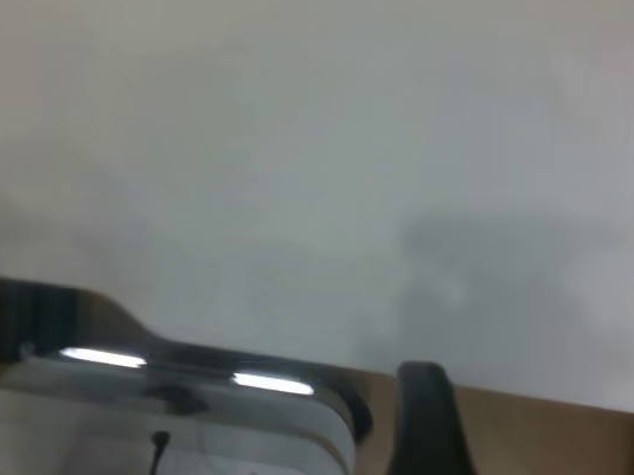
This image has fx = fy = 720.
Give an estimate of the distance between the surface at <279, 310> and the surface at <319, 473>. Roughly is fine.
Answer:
Approximately 22cm
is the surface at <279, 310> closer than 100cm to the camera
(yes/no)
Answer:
Yes
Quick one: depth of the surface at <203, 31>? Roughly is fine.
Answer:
Approximately 46cm
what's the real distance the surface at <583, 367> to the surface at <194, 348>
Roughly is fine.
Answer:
Approximately 24cm
